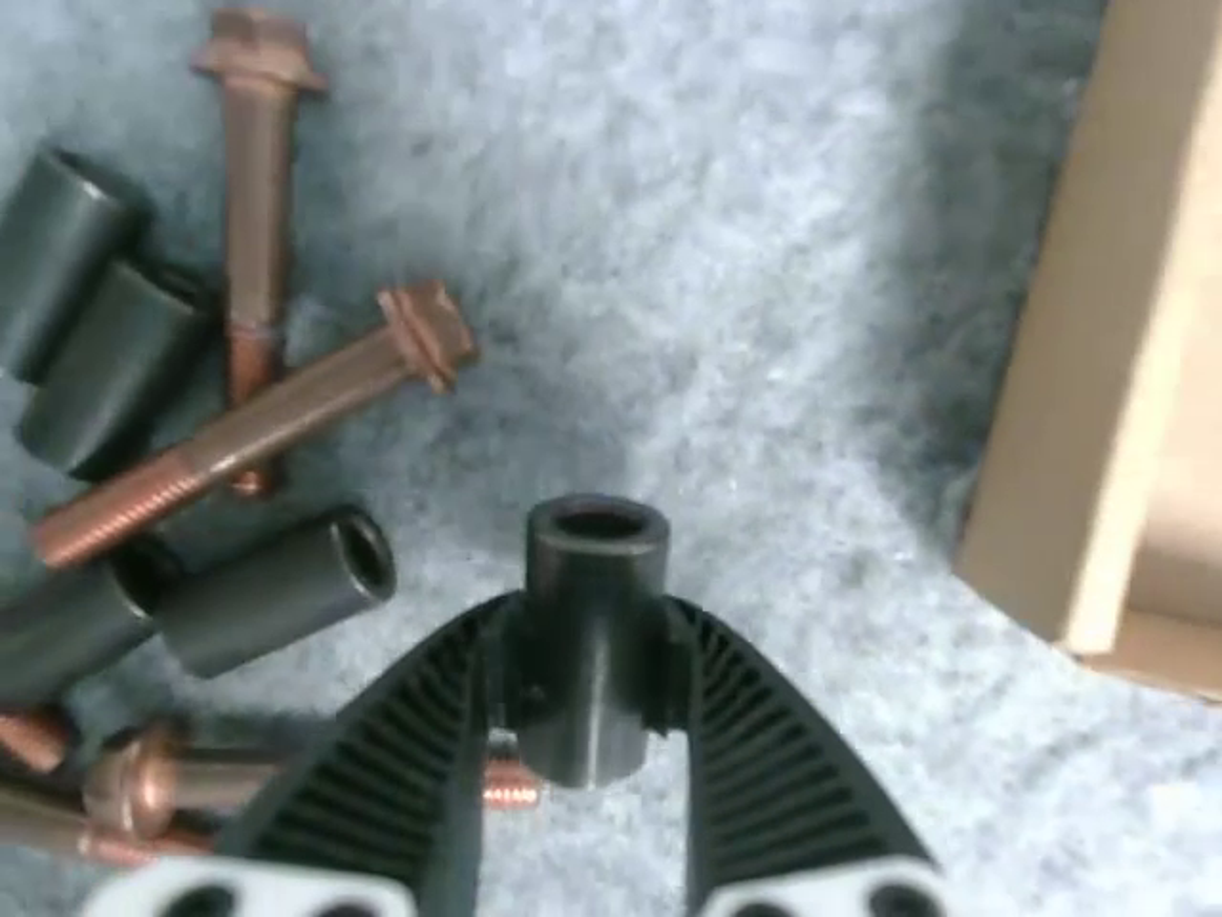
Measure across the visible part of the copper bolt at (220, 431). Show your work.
Real span ≈ 7.2 cm
Opposite edges: (44, 515), (460, 318)
Apparent span = sqrt((460 - 44)^2 + (515 - 318)^2) = 460 px
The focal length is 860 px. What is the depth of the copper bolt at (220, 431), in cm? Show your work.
Depth = focal length * real span / apparent span = 860 * 7.2 / 460 = 13.5 cm
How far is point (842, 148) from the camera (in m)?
0.136
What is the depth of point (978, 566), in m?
0.131
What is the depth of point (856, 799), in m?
0.087
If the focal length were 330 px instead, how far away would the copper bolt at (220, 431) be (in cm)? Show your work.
Depth = focal length * real span / apparent span = 330 * 7.2 / 460 = 5.2 cm
